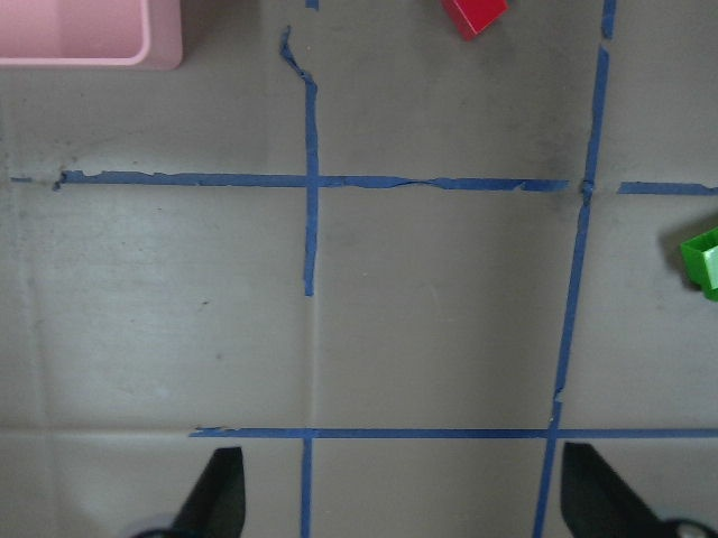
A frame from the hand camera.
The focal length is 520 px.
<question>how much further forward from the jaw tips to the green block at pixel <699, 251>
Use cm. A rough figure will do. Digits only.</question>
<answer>29</answer>
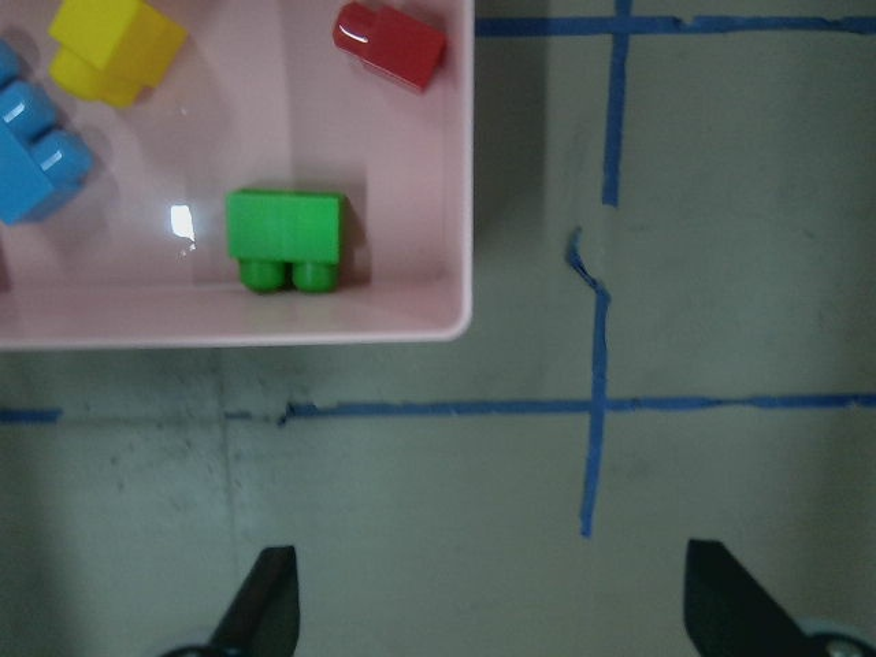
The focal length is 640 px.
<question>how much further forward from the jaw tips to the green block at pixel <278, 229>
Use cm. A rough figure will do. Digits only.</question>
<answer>21</answer>
